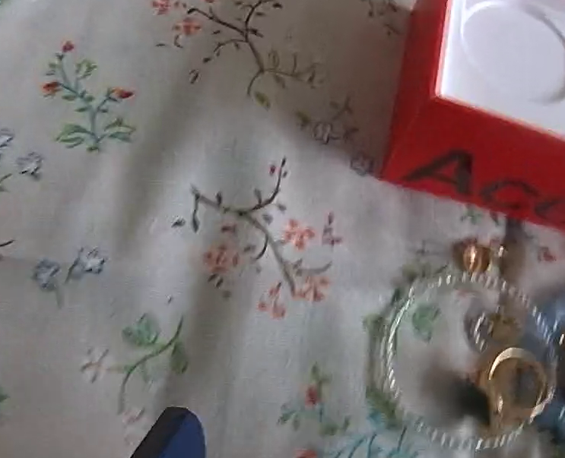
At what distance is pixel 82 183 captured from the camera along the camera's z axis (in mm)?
183

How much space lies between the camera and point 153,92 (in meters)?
0.201

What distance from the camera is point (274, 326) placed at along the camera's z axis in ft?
0.575

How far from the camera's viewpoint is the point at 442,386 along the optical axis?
0.177 m

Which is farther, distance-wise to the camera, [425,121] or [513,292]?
[513,292]

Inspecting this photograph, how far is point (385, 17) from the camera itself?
0.772ft

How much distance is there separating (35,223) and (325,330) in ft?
0.340

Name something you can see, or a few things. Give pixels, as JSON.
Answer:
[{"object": "clear bead bracelet", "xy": [390, 364]}]

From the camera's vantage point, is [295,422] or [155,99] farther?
[155,99]

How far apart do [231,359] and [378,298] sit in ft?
0.177

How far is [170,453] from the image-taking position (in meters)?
0.096

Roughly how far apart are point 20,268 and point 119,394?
52 millimetres

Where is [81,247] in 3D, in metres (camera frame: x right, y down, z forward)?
(-0.066, 0.005, 0.174)

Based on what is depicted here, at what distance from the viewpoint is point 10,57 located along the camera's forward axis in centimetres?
19.8

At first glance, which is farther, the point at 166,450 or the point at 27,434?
the point at 27,434

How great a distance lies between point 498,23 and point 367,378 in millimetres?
144

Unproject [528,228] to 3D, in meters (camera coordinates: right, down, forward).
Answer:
(0.097, -0.001, 0.206)

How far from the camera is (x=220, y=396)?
0.166 metres
